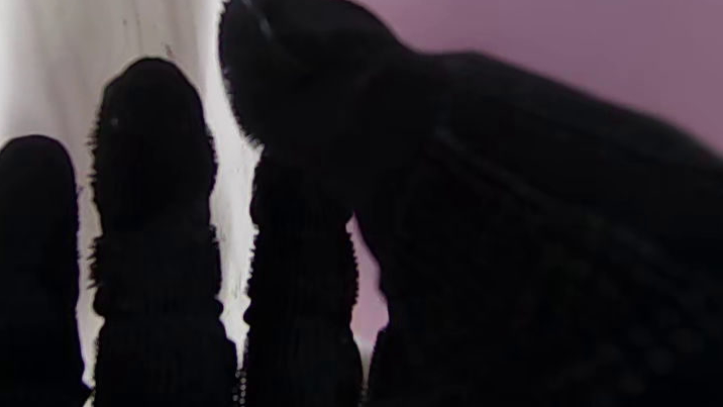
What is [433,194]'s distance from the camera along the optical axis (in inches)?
2.40

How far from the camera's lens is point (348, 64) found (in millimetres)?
66

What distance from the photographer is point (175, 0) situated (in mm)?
214

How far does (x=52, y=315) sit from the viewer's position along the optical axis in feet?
0.307

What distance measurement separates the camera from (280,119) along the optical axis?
71 mm

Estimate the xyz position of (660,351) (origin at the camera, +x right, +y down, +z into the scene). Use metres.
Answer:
(0.024, 0.012, 0.052)

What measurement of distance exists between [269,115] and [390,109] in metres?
0.018

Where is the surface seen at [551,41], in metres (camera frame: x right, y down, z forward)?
(0.034, -0.029, 0.104)

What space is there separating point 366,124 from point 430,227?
0.014 m

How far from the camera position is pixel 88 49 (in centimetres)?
16.2

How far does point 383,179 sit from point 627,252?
0.024 m

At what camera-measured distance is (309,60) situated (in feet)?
0.221

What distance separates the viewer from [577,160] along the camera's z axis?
56 mm

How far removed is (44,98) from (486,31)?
121 millimetres

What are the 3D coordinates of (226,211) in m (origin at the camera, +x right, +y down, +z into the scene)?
(-0.072, 0.004, 0.287)

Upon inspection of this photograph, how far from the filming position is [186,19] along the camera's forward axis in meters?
0.226
